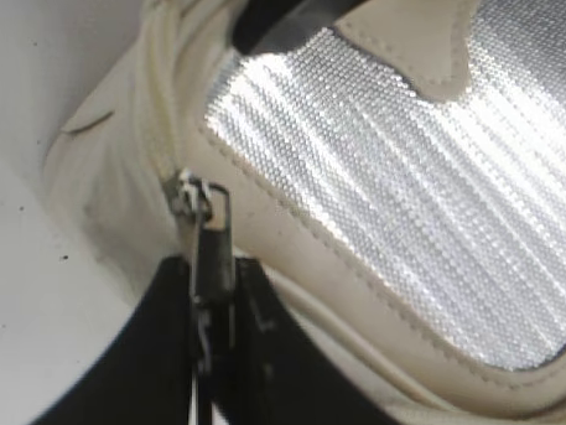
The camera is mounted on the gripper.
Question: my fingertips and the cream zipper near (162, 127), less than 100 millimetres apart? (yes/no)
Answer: yes

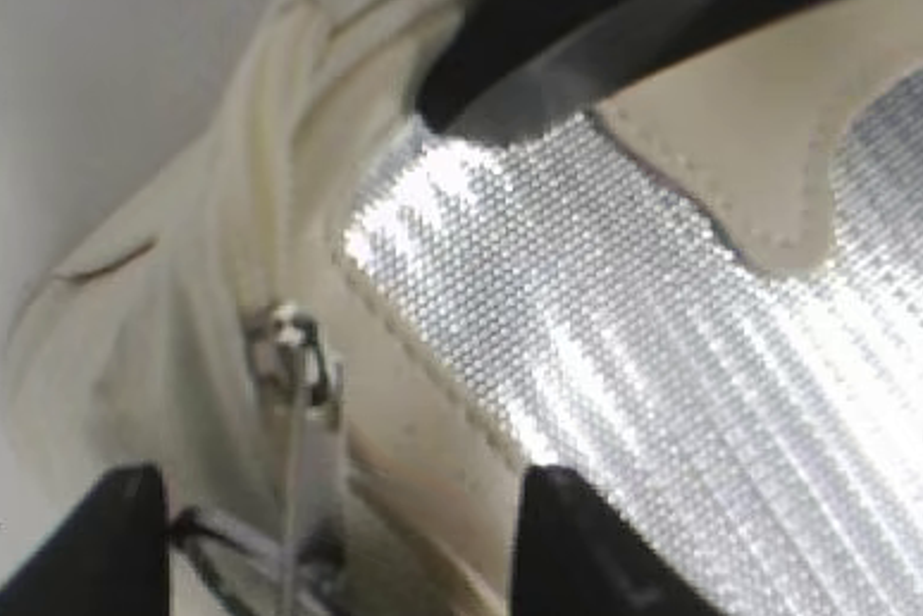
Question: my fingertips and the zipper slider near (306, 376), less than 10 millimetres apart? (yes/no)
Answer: no

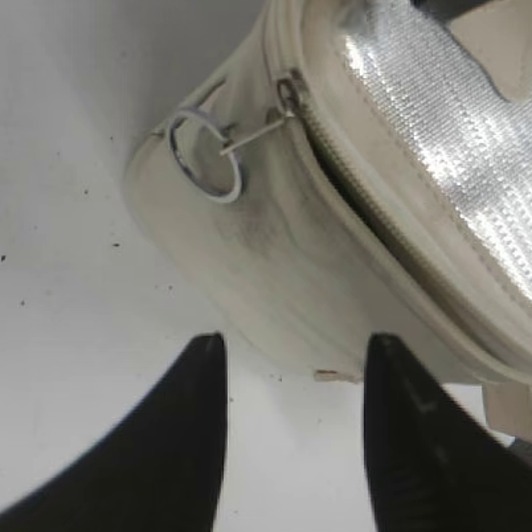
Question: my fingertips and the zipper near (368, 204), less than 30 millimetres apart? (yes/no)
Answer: no

